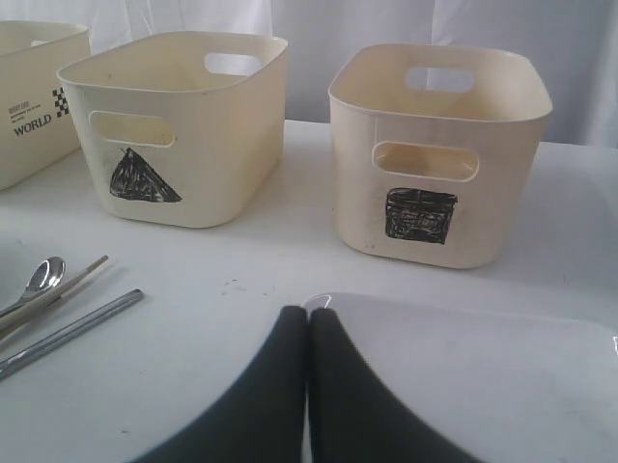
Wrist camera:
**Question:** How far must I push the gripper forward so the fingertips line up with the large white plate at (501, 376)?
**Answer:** ~17 centimeters

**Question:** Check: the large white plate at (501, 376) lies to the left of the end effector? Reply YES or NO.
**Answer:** NO

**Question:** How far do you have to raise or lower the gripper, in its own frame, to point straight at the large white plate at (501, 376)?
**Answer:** down by 15 centimeters

